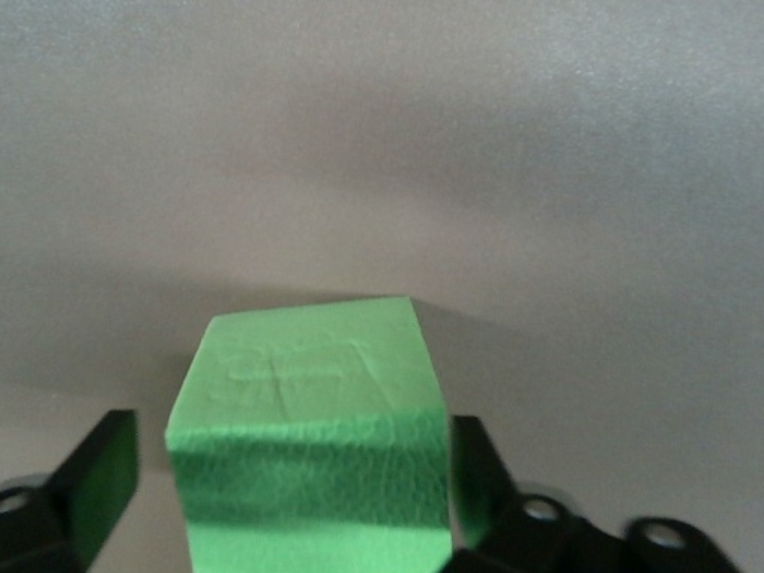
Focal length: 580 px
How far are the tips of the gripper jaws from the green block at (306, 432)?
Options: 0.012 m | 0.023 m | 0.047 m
0.047 m
